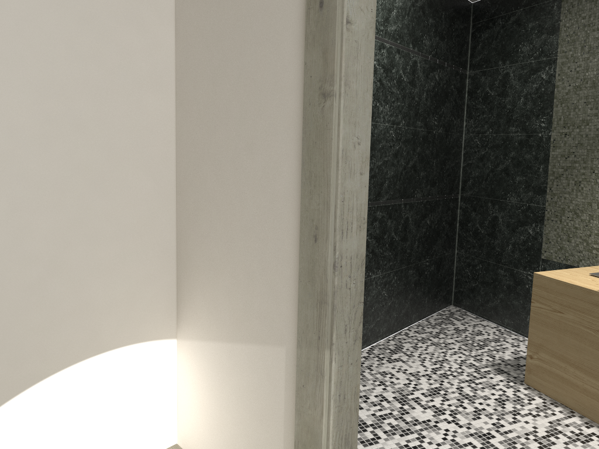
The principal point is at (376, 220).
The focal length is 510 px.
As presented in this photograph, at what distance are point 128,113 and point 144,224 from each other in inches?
18.4

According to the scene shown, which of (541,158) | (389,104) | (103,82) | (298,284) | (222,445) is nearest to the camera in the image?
(298,284)

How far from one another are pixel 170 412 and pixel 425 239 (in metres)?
2.49

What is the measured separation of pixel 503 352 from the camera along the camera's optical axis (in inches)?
149

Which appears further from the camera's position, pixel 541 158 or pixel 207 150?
pixel 541 158

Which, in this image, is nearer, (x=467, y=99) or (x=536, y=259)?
(x=536, y=259)

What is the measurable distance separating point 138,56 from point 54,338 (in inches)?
45.3

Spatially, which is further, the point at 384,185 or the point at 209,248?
the point at 384,185

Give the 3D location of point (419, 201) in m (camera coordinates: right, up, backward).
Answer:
(0.35, 0.16, -4.17)

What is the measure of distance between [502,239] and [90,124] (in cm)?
325

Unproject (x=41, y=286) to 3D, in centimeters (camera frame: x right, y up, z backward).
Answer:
(-122, -24, -187)

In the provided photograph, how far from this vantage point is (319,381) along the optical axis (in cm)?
164

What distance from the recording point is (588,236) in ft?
11.8

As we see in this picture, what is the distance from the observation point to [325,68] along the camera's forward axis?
1.52 metres

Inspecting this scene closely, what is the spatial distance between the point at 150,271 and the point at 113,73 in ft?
2.73

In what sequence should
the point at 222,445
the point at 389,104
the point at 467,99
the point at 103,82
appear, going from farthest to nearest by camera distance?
the point at 467,99, the point at 389,104, the point at 222,445, the point at 103,82

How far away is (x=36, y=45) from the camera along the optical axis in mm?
1772

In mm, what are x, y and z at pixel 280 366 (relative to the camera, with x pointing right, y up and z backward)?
(-339, -517, -1808)

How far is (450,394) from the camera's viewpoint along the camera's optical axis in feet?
10.1

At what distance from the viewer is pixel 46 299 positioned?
1.89m

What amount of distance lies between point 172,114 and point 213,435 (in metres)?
1.40

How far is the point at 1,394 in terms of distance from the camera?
1.80 meters

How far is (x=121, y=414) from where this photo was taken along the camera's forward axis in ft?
7.19
